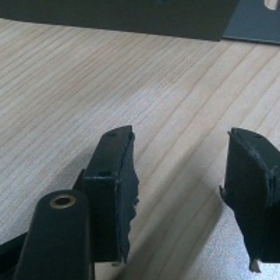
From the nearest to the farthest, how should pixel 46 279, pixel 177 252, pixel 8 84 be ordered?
pixel 46 279 → pixel 177 252 → pixel 8 84

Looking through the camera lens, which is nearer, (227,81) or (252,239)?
(252,239)

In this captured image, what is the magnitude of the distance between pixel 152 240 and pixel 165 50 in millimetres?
83

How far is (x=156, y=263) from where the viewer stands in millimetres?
100

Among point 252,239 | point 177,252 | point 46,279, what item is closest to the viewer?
point 46,279

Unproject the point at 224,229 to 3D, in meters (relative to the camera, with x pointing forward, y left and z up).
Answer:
(0.107, -0.031, -0.032)

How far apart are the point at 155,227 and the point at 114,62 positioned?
72 millimetres

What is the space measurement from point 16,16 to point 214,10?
8.6 cm

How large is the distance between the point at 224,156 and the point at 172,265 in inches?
1.82

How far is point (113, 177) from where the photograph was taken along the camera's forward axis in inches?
2.72

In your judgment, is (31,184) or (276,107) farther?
(276,107)

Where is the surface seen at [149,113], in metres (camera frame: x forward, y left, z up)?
(0.123, -0.004, 0.011)

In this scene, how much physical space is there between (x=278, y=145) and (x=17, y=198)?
102 mm

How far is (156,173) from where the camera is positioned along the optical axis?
0.113 metres

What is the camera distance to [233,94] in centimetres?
13.2

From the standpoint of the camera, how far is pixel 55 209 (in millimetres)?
66

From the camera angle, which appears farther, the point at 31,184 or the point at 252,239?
the point at 31,184

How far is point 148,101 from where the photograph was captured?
12.6 centimetres

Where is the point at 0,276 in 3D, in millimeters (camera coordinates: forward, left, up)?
(64, 29, -29)

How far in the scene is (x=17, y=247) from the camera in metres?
0.067

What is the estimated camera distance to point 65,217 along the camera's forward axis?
63 mm

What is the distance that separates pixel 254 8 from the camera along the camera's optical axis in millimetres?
152

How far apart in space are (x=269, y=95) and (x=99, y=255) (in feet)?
0.336
